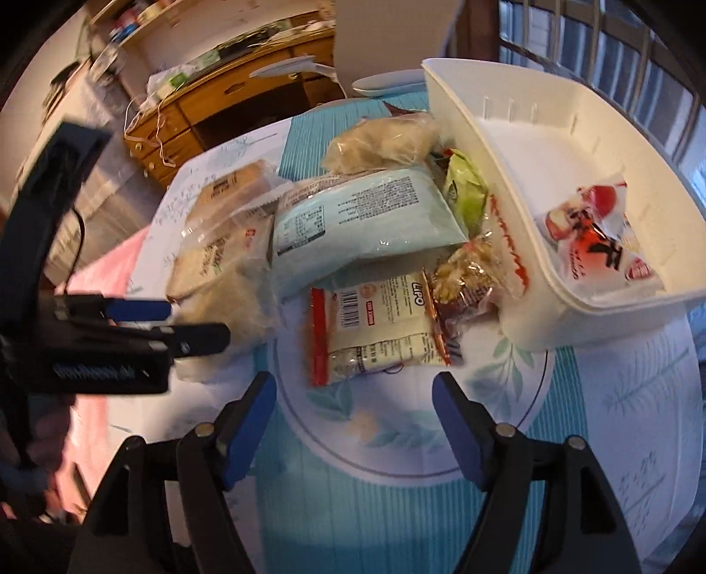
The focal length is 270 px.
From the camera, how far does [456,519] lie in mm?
120

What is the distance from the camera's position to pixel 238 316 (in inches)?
6.64

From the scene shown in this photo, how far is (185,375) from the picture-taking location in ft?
0.593

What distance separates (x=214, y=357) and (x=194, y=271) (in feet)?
0.314

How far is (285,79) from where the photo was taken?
0.710 meters

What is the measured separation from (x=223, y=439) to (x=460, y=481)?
0.463ft

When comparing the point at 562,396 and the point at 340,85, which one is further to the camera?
the point at 340,85

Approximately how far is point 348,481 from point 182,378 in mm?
151

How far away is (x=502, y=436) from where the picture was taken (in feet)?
0.217

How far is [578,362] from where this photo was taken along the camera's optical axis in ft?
0.463

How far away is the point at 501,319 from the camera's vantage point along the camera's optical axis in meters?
0.157

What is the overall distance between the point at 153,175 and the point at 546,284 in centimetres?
147.0

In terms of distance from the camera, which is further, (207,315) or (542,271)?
(207,315)

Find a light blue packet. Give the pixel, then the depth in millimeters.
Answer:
(366, 221), 176 millimeters

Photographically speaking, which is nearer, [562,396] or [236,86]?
[562,396]

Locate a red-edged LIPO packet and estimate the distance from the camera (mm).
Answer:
(375,327), 168 mm

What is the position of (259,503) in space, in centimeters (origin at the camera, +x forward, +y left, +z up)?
(14.5, 6.7, -14.1)

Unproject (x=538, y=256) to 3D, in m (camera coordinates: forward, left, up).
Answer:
(0.089, -0.074, 0.019)

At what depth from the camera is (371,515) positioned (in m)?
0.131

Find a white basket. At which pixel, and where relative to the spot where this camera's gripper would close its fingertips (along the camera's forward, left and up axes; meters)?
[521, 146], offset (0.108, -0.201, 0.227)

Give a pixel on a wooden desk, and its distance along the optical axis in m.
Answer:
(230, 102), 0.745 m
